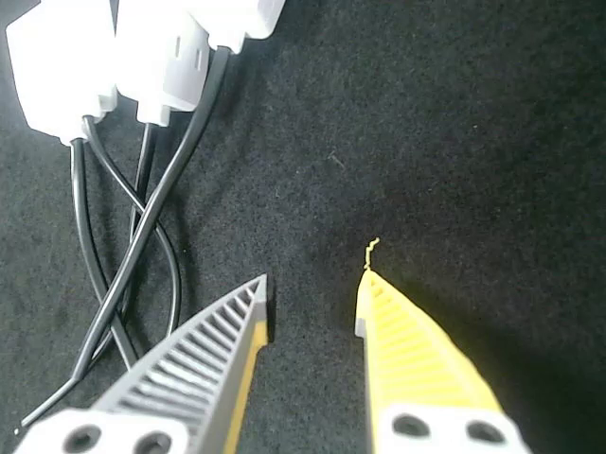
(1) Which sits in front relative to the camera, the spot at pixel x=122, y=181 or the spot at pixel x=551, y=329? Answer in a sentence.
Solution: In the depth comparison of the spot at pixel x=122, y=181 and the spot at pixel x=551, y=329, the closer one is the spot at pixel x=551, y=329.
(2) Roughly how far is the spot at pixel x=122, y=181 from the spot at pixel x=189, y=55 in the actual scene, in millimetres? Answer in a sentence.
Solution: Measured point to point, the spot at pixel x=122, y=181 and the spot at pixel x=189, y=55 are 52mm apart.
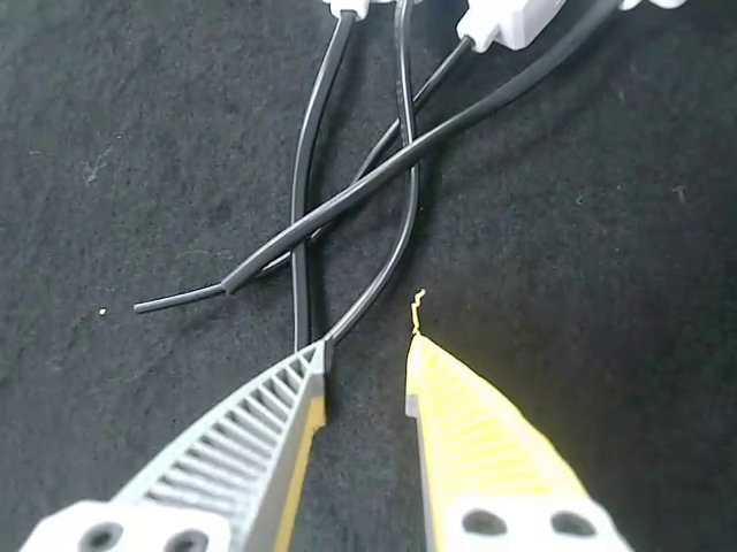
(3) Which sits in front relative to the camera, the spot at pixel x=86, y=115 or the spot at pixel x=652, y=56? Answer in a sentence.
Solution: In the depth comparison of the spot at pixel x=86, y=115 and the spot at pixel x=652, y=56, the closer one is the spot at pixel x=652, y=56.
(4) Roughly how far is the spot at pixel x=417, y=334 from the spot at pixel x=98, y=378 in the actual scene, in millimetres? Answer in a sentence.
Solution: Measured point to point, the spot at pixel x=417, y=334 and the spot at pixel x=98, y=378 are 109mm apart.
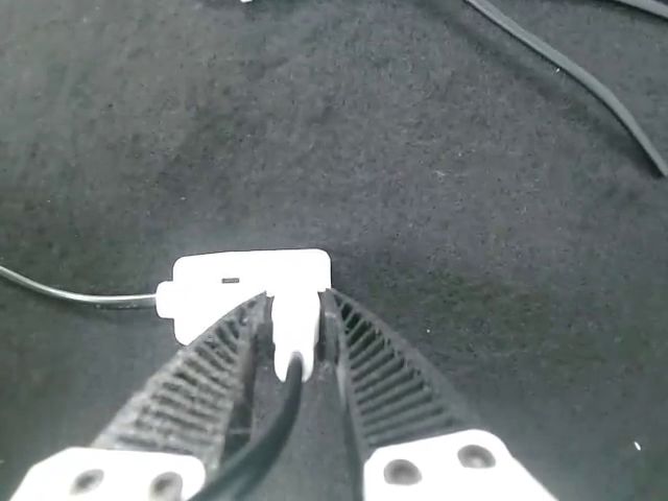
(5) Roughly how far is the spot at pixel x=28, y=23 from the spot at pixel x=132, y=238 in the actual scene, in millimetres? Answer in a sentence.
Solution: Measured point to point, the spot at pixel x=28, y=23 and the spot at pixel x=132, y=238 are 92mm apart.
